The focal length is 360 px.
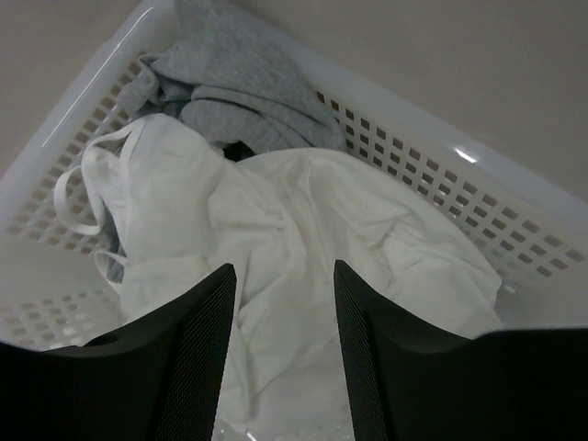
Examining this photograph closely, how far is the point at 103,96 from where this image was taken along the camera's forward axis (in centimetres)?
24.8

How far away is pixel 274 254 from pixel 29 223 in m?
0.179

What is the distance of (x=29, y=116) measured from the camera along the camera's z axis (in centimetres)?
23.3

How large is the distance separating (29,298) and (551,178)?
0.319 metres

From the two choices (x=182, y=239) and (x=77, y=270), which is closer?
(x=182, y=239)

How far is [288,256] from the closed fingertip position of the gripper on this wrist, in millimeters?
72

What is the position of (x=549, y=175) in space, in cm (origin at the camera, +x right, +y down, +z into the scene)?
(10.4, -2.0, 14.6)

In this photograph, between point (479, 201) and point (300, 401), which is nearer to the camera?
point (479, 201)

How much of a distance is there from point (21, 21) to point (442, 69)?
0.225 m

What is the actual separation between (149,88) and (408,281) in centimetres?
21.4

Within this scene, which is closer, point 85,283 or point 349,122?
point 349,122

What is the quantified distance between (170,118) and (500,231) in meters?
0.212

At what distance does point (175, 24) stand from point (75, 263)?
0.627 feet

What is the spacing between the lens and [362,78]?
0.606 ft

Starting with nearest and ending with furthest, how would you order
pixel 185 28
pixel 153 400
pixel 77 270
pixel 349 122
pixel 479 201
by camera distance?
pixel 153 400 < pixel 479 201 < pixel 349 122 < pixel 185 28 < pixel 77 270

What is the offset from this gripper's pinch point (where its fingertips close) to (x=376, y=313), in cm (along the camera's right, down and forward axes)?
(2.5, 0.3, -5.9)

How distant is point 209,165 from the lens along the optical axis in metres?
0.225

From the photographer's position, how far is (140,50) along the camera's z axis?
0.246 meters

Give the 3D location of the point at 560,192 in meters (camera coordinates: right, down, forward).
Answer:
(0.109, -0.013, 0.147)

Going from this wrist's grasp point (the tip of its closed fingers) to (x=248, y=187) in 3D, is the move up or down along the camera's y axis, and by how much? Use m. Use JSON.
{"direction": "up", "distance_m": 0.041}

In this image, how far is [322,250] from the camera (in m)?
0.222

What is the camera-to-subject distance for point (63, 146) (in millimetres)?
248

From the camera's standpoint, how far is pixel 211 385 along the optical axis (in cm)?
10.8

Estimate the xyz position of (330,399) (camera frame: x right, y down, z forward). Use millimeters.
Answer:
(22, 111, 228)

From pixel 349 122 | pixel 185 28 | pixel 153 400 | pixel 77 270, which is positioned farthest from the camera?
pixel 77 270

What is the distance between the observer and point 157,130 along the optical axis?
241 mm

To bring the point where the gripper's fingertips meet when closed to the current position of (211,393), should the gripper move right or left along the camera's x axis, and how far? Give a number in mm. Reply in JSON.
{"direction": "left", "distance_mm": 20}
